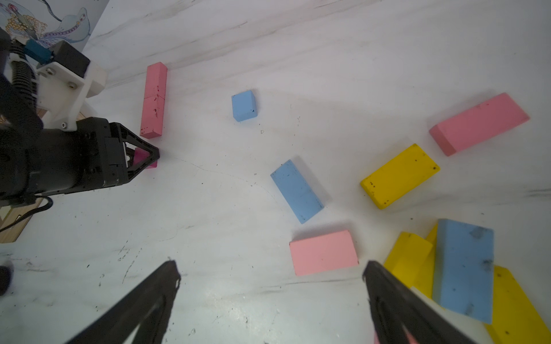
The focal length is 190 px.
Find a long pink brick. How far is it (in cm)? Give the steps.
Position in the image: (478, 123)
Edge pixels: (471, 108), (486, 140)
Span in the image = sqrt((486 - 471)^2 + (140 - 108)^2) = 35 px
Physical span: about 3.0 cm
Depth = focal length * physical span / span in the image = 190 * 3.0 / 35 = 16.3 cm
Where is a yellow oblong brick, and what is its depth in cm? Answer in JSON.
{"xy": [399, 175], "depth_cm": 18.1}
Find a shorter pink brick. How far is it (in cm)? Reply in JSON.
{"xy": [323, 252], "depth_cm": 18.5}
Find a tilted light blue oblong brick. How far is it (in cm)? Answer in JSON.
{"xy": [463, 268], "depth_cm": 14.1}
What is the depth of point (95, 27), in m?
0.481
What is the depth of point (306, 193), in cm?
20.2
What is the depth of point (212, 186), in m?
0.254
